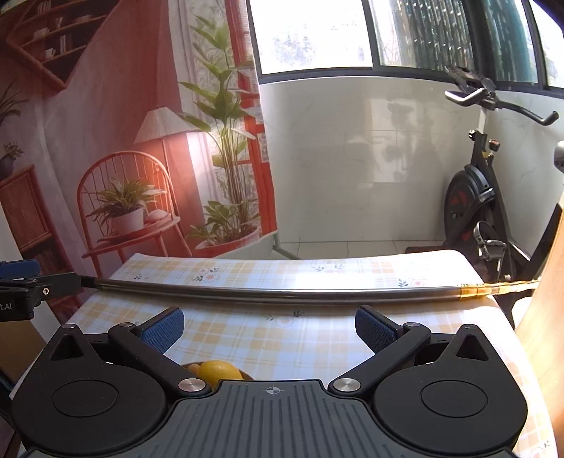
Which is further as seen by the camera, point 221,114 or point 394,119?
point 394,119

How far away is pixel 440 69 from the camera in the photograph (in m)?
1.08

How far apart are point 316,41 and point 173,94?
35.96 inches

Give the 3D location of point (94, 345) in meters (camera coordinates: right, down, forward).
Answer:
(-0.063, 0.036, 0.075)

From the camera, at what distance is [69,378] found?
48 mm

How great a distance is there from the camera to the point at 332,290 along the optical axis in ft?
1.64

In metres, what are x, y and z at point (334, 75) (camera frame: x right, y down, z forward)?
(0.343, -0.914, 1.161)

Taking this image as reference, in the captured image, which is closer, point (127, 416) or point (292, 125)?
point (127, 416)

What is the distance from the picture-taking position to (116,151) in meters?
0.85

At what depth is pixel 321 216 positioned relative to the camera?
156.0 centimetres

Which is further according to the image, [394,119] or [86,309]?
[394,119]

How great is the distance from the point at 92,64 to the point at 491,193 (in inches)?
65.05

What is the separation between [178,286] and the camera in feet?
1.74

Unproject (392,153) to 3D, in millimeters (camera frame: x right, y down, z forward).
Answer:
(686, -521, 1293)

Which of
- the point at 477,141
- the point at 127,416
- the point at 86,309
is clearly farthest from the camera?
the point at 477,141

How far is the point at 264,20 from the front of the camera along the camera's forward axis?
1124 millimetres

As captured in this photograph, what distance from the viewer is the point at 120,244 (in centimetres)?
98.6

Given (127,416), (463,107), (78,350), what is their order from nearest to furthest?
(127,416) < (78,350) < (463,107)

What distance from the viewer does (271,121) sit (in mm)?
1332

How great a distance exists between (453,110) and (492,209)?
2.204 ft

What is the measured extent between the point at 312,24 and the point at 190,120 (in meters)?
0.96

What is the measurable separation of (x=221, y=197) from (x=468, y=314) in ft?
3.51

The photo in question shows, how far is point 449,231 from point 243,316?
4.093 ft
